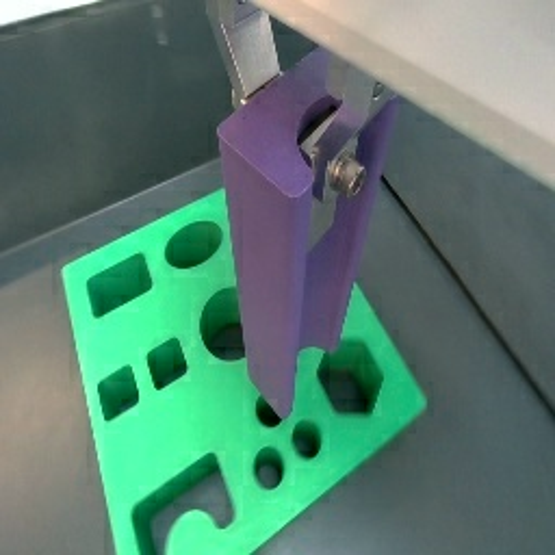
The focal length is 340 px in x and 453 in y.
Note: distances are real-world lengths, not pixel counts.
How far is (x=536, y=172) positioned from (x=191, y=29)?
37.2 cm

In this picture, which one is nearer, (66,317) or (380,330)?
(380,330)

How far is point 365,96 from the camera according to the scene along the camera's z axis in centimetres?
9.9

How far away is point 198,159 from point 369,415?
11.95 inches

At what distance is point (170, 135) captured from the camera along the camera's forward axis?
397 millimetres

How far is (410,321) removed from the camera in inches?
13.71

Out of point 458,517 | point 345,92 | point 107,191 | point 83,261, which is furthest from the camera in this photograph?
point 107,191

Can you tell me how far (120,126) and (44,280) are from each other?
14.7 centimetres

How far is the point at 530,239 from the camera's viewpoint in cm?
32.1

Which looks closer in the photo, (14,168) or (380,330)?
(380,330)

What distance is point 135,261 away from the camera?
316mm

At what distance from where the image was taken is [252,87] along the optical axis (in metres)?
0.123

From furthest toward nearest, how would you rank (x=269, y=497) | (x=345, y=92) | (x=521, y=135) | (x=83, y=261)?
(x=83, y=261)
(x=269, y=497)
(x=345, y=92)
(x=521, y=135)

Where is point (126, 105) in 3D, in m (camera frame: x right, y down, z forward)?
(-0.155, -0.139, 0.361)

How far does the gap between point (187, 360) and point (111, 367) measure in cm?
5.9

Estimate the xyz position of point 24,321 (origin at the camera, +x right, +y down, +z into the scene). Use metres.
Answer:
(-0.245, 0.033, 0.333)

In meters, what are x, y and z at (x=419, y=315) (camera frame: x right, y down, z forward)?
(0.154, 0.030, 0.351)

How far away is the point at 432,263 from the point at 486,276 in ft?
0.177

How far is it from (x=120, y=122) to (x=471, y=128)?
0.375 meters

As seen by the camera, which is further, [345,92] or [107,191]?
[107,191]

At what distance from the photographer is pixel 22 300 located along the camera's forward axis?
0.343 m

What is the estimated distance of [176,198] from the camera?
408mm

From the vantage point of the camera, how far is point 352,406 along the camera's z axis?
0.307 metres
